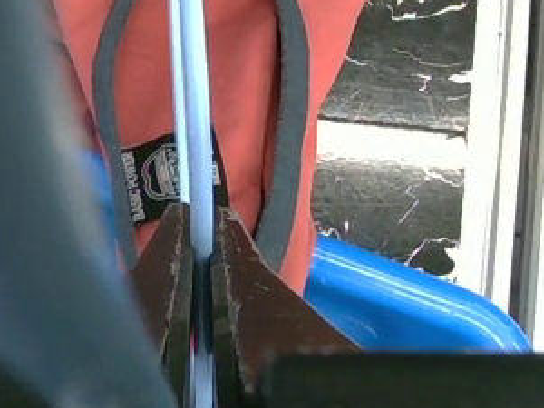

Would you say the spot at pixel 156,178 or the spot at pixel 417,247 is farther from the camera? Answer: spot at pixel 417,247
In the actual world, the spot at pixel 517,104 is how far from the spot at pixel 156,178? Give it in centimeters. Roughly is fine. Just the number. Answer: 24
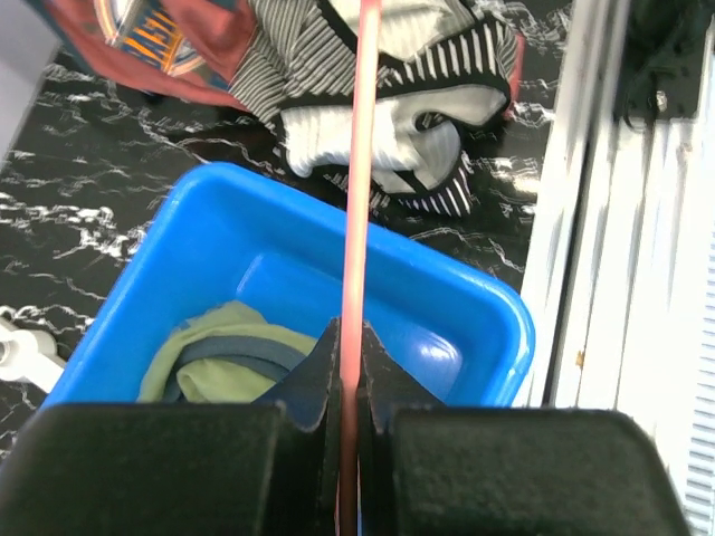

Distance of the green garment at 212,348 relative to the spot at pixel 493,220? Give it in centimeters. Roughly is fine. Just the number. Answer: 28
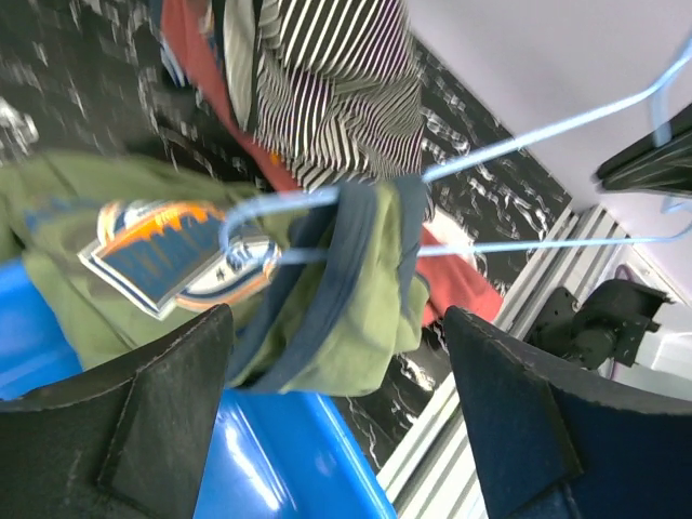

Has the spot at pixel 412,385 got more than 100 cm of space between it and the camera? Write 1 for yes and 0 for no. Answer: 0
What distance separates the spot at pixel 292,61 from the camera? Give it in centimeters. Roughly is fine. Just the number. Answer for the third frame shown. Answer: 32
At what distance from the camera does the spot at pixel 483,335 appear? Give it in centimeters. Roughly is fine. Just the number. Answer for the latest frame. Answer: 11
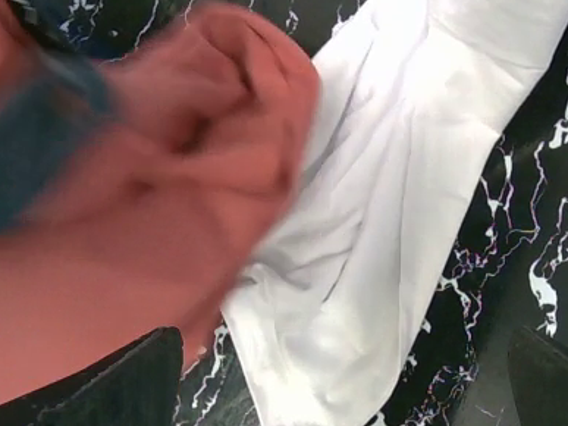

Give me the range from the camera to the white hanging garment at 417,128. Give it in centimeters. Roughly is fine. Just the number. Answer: 40
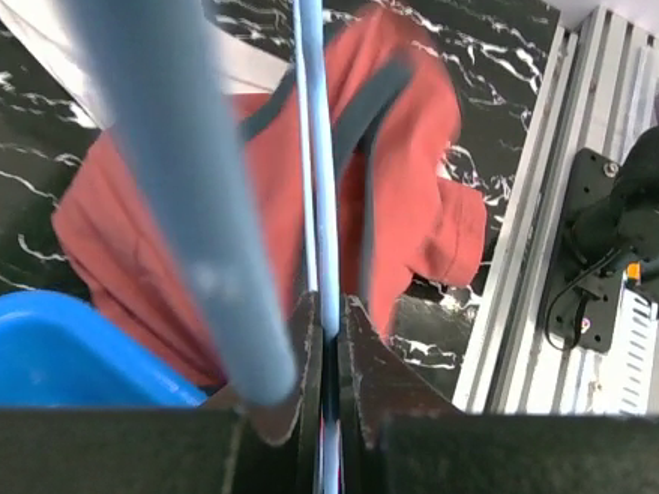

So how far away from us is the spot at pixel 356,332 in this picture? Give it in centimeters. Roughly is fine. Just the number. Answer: 11
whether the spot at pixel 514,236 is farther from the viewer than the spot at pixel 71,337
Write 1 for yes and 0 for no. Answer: 1
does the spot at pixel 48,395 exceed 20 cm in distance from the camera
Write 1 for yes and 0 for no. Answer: 1
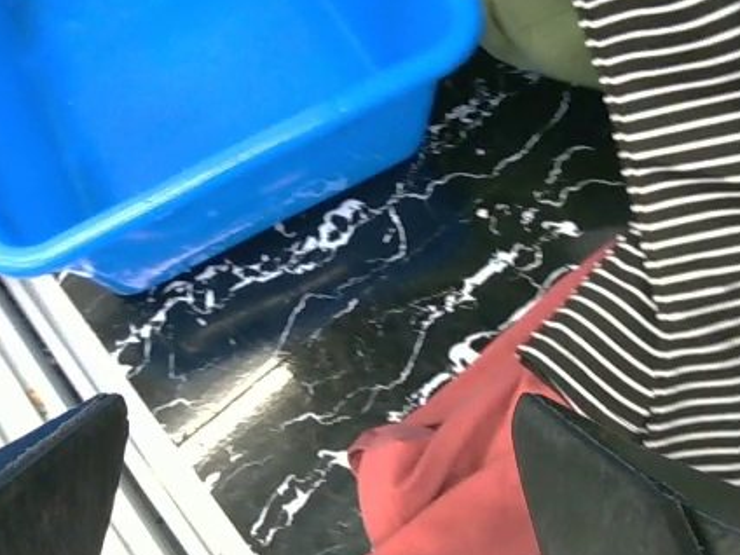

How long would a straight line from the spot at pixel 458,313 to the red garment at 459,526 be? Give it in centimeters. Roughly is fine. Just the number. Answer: 15
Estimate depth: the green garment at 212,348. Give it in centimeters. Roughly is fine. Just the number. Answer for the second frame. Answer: 36
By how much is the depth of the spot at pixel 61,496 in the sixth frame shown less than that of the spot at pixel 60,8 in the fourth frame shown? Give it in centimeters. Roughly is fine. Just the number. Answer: 35
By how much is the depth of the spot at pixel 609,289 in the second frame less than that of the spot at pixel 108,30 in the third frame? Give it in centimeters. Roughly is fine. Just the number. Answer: 11
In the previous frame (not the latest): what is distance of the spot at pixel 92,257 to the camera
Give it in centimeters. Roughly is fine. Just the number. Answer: 39
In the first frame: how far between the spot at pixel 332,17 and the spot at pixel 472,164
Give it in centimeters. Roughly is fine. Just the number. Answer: 13
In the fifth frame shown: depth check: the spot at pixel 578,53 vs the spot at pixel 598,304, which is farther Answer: spot at pixel 578,53
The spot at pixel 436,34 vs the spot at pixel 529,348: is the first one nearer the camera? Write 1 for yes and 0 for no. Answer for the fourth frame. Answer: 0
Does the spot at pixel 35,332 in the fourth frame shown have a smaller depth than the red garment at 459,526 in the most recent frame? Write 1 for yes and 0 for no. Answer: 1
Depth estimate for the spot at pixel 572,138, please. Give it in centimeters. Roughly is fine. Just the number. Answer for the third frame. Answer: 68
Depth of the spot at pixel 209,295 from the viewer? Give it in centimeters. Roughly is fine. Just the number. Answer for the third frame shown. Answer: 30
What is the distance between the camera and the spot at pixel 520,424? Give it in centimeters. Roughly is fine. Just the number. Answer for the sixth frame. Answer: 15
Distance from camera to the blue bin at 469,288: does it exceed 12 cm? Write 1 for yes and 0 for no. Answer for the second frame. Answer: 1
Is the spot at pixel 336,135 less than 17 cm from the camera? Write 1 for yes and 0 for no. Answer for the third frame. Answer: 0
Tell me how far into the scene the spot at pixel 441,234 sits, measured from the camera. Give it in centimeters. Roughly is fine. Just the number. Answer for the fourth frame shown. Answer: 39
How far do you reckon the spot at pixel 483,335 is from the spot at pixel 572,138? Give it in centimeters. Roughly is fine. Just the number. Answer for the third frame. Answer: 69
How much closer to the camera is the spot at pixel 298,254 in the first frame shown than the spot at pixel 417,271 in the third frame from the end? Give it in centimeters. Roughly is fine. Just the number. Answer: 12
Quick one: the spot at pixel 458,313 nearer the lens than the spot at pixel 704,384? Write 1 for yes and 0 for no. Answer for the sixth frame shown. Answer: 0
